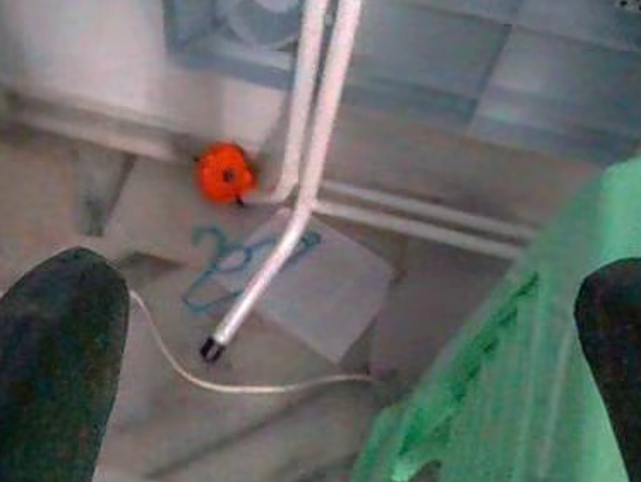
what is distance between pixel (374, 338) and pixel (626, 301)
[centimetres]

90.5 centimetres

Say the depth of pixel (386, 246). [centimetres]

108.2 centimetres

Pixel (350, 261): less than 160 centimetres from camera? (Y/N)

Y

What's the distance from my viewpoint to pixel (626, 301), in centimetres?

8.9 centimetres

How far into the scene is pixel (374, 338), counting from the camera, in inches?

38.8 inches

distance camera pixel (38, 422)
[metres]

0.067 metres

